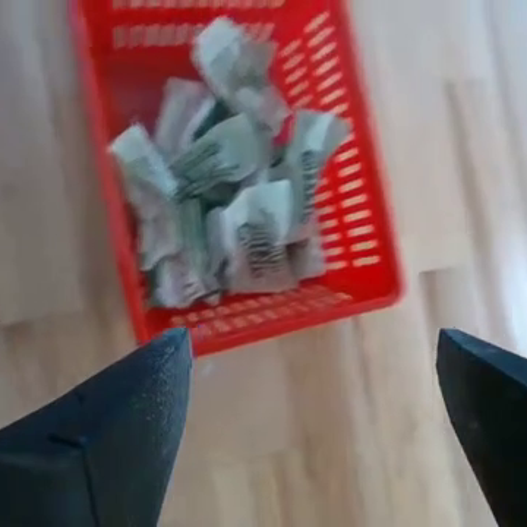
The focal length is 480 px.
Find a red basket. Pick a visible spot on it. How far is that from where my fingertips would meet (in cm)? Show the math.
Where the fingertips would meet: at (322, 345), depth ≈ 10.9 cm
Red basket: at (136, 34), depth ≈ 21.2 cm
Forward = object depth − fingertip depth = 21.2 − 10.9 = 10.3 cm
Right of the fingertips ≈ -7.3 cm
Down from the fingertips ≈ -12.2 cm
Distance = √(forward² + right² + down²) = √(10.3² + (-7.3)² + (-12.2)²) = 17.6 cm
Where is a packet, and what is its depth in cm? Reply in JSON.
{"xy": [233, 57], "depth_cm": 21.3}
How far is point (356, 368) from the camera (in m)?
0.256
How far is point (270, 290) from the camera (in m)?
0.230
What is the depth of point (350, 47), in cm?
20.2
